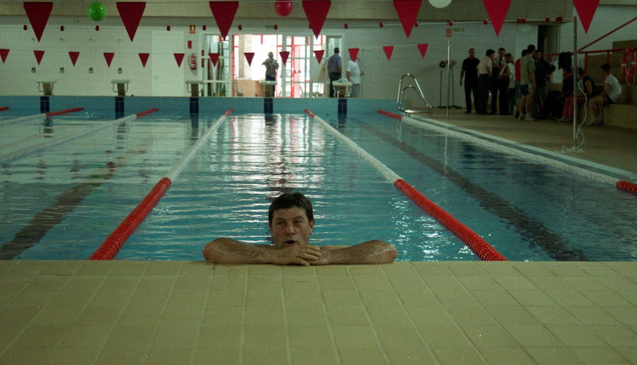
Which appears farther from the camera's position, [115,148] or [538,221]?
[115,148]

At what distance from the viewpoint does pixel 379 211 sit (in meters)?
5.02

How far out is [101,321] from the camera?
7.13 ft

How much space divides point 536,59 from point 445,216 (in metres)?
9.57

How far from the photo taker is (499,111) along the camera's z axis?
15.8 meters

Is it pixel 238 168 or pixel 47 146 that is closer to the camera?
pixel 238 168

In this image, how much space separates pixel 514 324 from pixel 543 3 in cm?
1726

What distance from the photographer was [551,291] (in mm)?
2549

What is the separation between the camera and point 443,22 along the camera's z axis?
1841 cm

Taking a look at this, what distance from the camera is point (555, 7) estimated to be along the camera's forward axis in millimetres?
18016

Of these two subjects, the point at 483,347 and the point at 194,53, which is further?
the point at 194,53

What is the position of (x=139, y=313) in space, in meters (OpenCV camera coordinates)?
(-0.56, 0.41, 2.26)

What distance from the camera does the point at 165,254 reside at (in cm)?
387

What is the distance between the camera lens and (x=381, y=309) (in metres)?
2.33

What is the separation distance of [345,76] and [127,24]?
10.3 meters

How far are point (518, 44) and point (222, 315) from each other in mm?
17855

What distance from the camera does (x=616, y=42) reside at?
15531mm

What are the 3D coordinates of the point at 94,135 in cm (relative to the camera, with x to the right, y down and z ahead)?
(-326, -69, 1047)

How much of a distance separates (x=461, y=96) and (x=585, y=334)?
1744cm

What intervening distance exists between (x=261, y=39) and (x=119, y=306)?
75.4ft

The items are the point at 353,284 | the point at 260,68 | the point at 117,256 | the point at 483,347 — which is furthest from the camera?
the point at 260,68

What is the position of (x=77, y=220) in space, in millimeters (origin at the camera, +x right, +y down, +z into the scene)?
(-1541, 242, 4594)

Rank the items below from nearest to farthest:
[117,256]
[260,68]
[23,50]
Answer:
[117,256] → [23,50] → [260,68]
